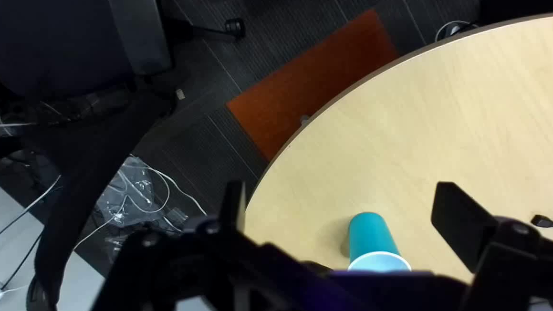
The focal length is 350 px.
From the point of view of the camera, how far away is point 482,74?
490 mm

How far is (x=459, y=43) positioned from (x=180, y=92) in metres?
1.024

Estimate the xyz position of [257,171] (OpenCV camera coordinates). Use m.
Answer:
(-0.077, 0.068, 1.437)

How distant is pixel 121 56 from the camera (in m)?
0.679

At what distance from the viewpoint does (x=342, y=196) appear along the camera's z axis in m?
0.605

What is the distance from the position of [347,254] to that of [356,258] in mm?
159

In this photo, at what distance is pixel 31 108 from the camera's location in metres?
1.357

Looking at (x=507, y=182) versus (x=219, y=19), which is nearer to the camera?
(x=507, y=182)

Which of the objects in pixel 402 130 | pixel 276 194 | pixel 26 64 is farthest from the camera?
pixel 26 64

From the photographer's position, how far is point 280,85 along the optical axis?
1263 millimetres

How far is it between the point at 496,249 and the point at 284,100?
121.1cm

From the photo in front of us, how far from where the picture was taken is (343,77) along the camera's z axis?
4.037ft

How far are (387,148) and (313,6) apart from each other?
2.450ft

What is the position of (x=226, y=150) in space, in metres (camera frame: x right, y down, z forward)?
(-0.201, -0.022, 1.400)

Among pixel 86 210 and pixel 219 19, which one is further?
pixel 219 19

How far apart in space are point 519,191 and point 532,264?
58.5cm

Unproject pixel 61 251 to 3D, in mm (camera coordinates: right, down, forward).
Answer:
(-262, 117, 425)

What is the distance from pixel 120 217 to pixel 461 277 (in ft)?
4.354

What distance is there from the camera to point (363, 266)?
55.9cm

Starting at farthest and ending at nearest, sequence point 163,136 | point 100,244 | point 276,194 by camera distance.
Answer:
1. point 100,244
2. point 163,136
3. point 276,194

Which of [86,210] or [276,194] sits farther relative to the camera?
[276,194]

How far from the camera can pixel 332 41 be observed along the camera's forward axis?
1.178 m

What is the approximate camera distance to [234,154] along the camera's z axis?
1.406 m
